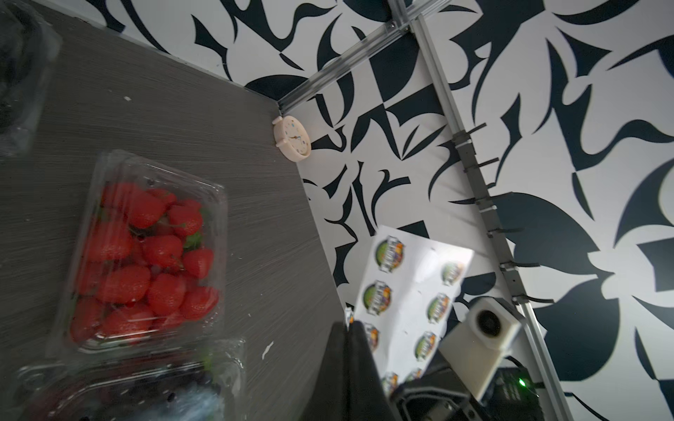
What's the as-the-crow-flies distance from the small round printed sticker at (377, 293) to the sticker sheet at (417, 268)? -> around 3.0 cm
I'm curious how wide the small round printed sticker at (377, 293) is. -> around 2.0 cm
